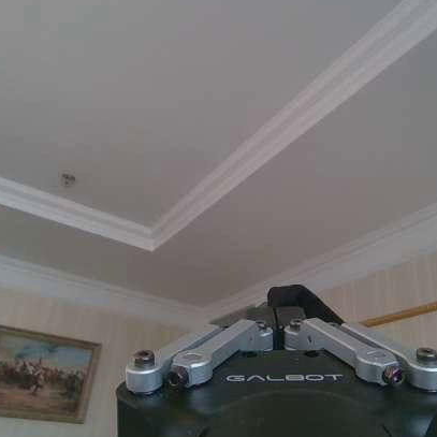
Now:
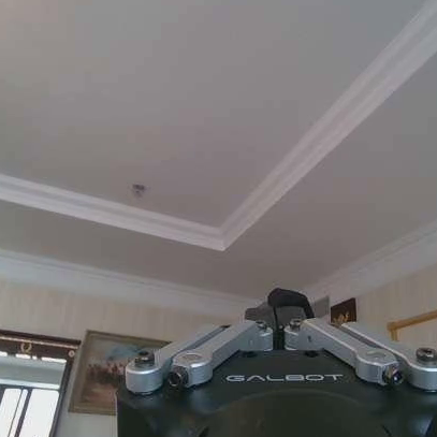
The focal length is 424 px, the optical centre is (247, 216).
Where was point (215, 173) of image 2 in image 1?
[149, 170]
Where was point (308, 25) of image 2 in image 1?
[254, 34]
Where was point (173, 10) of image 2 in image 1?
out of view
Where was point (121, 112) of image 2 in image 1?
[54, 95]
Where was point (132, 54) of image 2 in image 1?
[71, 36]
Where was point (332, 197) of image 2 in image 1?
[264, 205]
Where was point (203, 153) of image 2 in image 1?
[139, 148]
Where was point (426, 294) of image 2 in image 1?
[346, 306]
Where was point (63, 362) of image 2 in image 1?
out of view
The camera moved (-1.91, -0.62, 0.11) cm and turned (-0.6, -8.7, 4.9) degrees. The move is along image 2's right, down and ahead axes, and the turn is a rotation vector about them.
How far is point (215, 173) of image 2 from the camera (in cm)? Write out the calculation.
Same point in image 1: (149, 170)
Lens distortion: small
Corrected for the turn = (149, 170) rotated by (0.6, 8.7, -4.9) degrees = (211, 172)
Shift in x = 211 - 215 = -4 px, too small to triangulate
Estimated depth ≈ 243.1 cm
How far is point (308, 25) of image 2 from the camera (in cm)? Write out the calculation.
Same point in image 1: (254, 34)
Lens distortion: small
Corrected for the turn = (254, 34) rotated by (0.6, 8.7, -4.9) degrees = (303, 24)
Shift in x = 303 - 308 = -5 px, too small to triangulate
Estimated depth ≈ 156.1 cm
